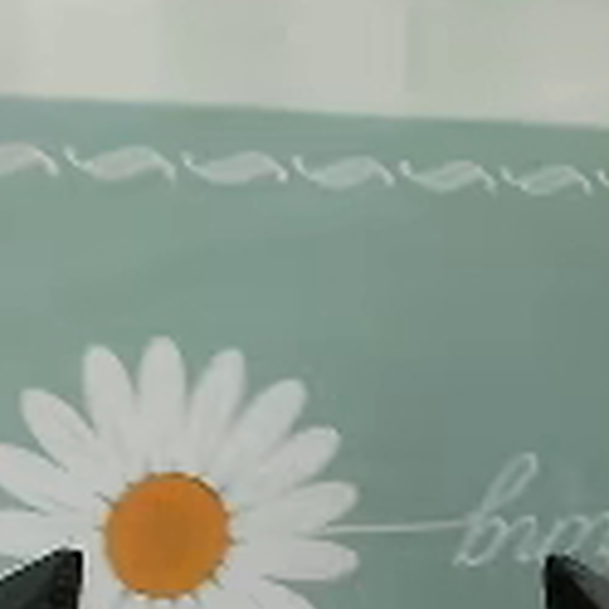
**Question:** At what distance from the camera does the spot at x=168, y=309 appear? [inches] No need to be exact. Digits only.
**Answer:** 14

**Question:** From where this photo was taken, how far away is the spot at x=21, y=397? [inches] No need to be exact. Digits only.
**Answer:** 13

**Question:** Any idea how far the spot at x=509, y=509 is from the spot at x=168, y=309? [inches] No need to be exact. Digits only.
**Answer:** 5

